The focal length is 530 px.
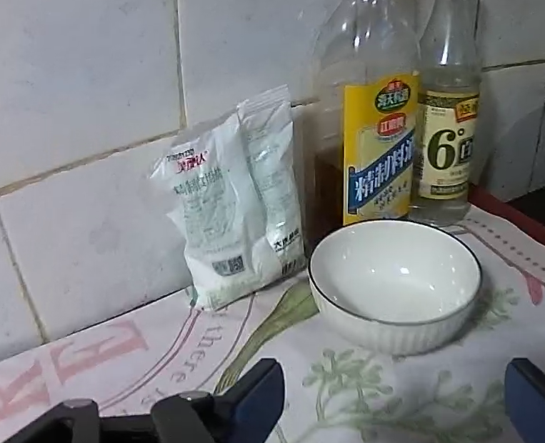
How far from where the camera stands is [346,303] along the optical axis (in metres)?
0.384

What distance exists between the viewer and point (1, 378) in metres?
0.361

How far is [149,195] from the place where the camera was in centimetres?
39.8

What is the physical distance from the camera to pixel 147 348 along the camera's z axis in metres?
0.386

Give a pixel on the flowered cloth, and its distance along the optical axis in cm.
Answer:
[442,375], 34.0 cm

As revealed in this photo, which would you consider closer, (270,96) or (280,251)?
(270,96)

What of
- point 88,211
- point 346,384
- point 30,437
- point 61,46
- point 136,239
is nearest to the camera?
point 30,437

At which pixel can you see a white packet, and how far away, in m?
(231, 214), 0.386 m

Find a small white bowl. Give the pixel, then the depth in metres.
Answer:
(396, 286), 0.397 metres

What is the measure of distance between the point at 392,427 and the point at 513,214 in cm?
29.5

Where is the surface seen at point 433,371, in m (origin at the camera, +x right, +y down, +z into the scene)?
(0.108, 0.103, 0.346)

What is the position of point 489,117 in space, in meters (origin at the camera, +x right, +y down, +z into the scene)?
(0.237, -0.119, 0.552)

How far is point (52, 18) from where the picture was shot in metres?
0.303

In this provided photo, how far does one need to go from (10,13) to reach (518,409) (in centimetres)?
33.5

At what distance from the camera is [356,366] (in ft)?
1.169

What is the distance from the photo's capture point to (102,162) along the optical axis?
0.368m

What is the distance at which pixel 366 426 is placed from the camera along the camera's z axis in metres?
0.312

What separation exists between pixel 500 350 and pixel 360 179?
0.552 ft

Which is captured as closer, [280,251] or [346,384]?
[346,384]

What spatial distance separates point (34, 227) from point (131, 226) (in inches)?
3.02
